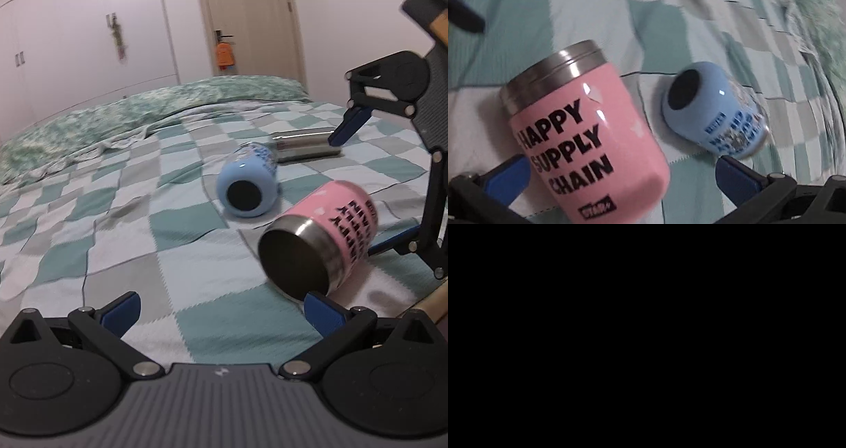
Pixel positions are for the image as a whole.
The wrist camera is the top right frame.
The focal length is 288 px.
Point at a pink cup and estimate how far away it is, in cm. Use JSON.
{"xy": [589, 142], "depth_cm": 15.8}
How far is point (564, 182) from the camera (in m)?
0.164
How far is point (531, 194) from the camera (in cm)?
19.6
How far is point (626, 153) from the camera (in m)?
0.163
